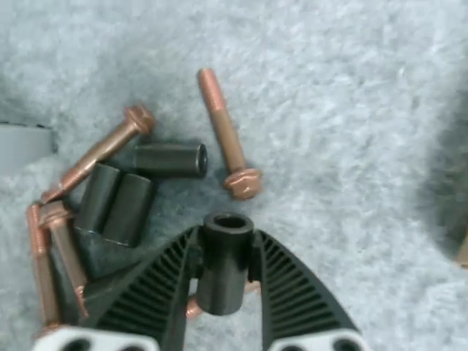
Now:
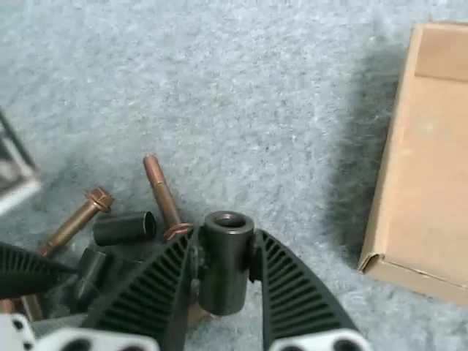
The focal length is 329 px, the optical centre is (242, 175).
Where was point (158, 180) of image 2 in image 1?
[217, 106]
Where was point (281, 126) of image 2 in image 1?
[384, 52]
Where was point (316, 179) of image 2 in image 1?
[421, 135]
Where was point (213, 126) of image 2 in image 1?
[291, 38]
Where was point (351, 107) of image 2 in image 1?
out of view
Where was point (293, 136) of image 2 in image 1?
[399, 70]
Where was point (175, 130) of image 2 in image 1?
[240, 38]
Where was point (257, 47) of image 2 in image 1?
out of view
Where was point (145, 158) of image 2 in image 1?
[201, 72]
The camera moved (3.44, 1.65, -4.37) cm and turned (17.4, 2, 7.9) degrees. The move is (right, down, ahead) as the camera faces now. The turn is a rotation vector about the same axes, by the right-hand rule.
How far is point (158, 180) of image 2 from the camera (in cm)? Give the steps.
In image 1: (217, 106)
Lens distortion: small
Without the rotation = (217, 106) rotated by (-17.4, -2, -7.9) degrees = (204, 211)
Parallax in x = 204 - 158 = 46 px
Pixels from centre = 204 - 242 = -38 px
Depth = (focal length * move right - pixels from centre * move ahead) / parallax = (329 * 3.44 - (-38) * (-4.37)) / 46 = (1131.76 - 166.06) / 46 = 965.7 / 46 = 21.0 cm
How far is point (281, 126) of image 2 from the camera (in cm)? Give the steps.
In image 1: (384, 52)
Lens distortion: small
Without the rotation = (384, 52) rotated by (-17.4, -2, -7.9) degrees = (351, 142)
Parallax in x = 351 - 281 = 70 px
Pixels from centre = 351 - 242 = 109 px
Depth = (focal length * move right - pixels from centre * move ahead) / parallax = (329 * 3.44 - 109 * (-4.37)) / 70 = (1131.76 - (-476.33)) / 70 = 1608.09 / 70 = 23.0 cm
